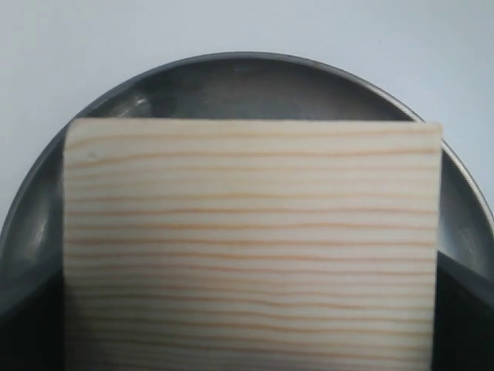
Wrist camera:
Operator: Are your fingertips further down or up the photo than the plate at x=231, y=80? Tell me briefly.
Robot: In the photo, the fingertips appear further down.
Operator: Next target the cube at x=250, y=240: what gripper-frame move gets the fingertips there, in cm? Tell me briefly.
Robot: 0 cm left, 3 cm up and 4 cm back in the hand's frame.
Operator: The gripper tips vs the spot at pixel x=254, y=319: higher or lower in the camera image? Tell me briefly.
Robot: In the camera image, the gripper tips appear higher than the spot at pixel x=254, y=319.
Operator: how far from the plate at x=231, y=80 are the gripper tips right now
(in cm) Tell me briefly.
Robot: Roughly 12 cm.
